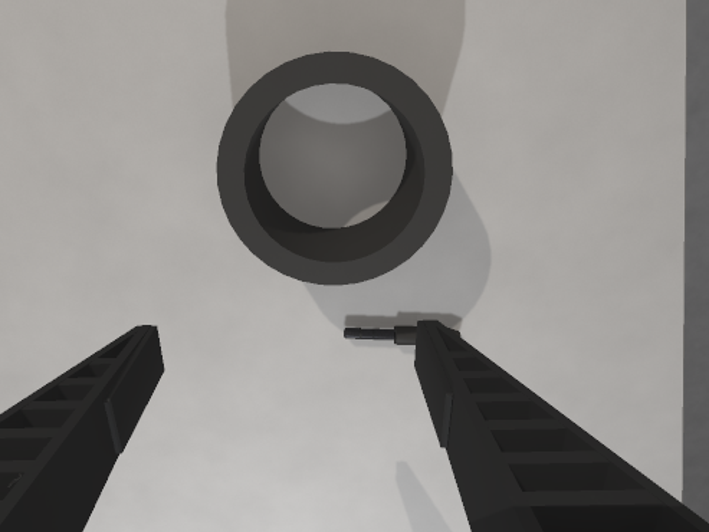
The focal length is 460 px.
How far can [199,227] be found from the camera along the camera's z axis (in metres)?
0.246

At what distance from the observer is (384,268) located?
209 mm

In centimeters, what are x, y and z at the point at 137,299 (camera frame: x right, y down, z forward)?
(-12.8, 2.0, 26.1)

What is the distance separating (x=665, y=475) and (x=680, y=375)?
0.083m

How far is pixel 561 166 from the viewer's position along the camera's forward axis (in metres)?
0.245

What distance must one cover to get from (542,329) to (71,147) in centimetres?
28.3

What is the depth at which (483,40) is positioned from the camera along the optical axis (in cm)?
21.8

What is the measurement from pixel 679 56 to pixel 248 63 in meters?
0.205

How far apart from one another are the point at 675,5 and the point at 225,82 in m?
0.212

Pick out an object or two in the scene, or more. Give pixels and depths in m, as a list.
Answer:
- plug (394,334): 0.271 m

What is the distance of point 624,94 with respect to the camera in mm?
232

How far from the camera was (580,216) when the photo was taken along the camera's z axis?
257 mm

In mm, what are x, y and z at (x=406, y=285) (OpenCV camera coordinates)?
(29, 11, 267)

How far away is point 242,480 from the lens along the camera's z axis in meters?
0.321

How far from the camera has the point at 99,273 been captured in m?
0.253
